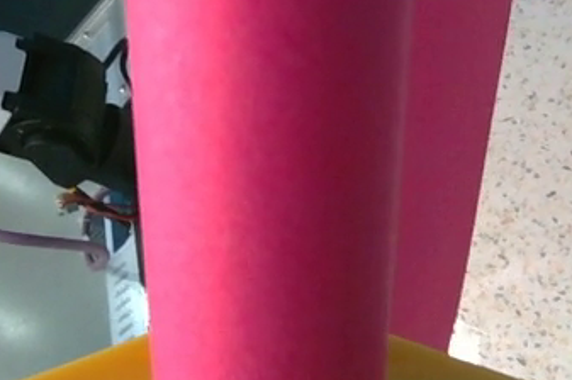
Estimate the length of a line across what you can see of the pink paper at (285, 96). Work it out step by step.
True size ~ 1.8 cm
Edge pixels: (136, 96), (403, 96)
Apparent size = 403 - 136 = 267 px
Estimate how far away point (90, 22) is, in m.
0.793
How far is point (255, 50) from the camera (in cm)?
4.1
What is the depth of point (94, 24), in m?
0.782
